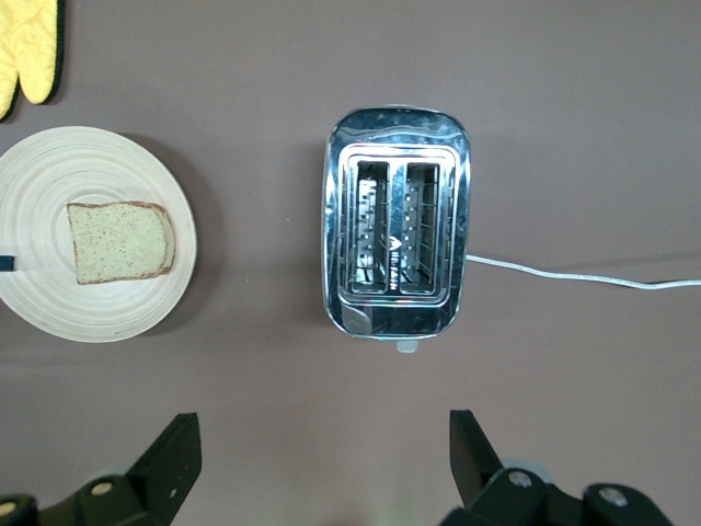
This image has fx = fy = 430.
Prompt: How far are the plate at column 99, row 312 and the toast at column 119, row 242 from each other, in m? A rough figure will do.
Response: About 0.11 m

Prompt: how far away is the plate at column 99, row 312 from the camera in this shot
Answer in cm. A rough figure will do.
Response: About 62 cm

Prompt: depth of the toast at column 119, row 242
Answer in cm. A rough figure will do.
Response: About 59 cm

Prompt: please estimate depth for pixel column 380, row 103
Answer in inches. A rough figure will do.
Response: About 24 in

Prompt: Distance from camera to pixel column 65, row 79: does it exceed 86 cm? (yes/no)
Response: No

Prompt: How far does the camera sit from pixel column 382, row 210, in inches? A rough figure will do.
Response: About 19 in

